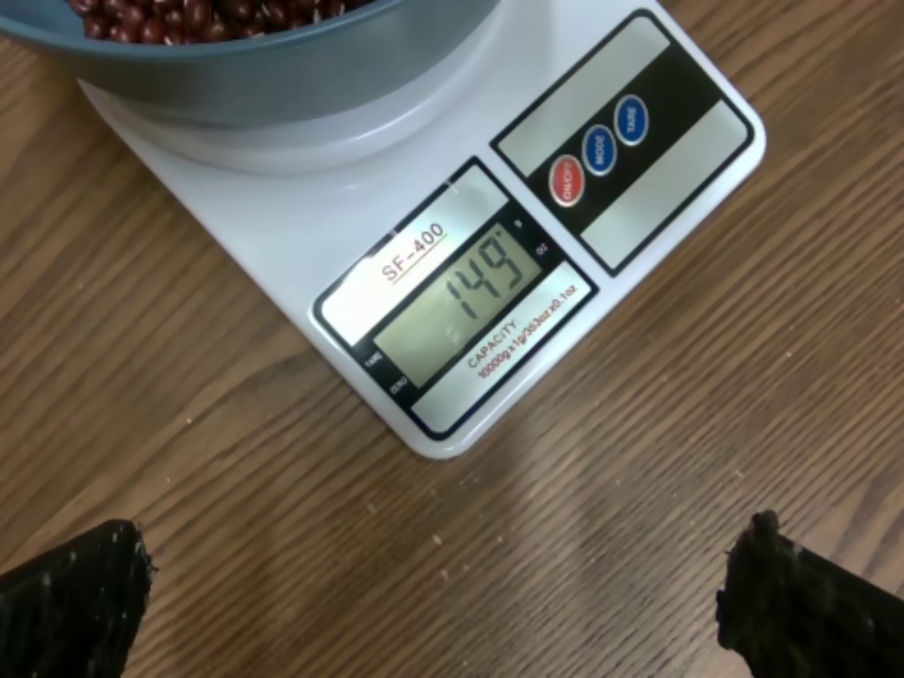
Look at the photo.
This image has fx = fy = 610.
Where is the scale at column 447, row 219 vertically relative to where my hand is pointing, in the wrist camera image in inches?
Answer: 1.0 inches up
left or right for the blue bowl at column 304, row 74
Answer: left
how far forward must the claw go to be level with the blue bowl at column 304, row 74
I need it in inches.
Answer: approx. 2.4 inches
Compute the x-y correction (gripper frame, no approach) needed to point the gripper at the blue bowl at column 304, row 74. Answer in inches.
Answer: 1.1 inches left, 2.6 inches up
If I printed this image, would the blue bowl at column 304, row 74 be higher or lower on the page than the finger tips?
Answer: higher
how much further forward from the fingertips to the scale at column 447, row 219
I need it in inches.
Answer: approx. 4.2 inches
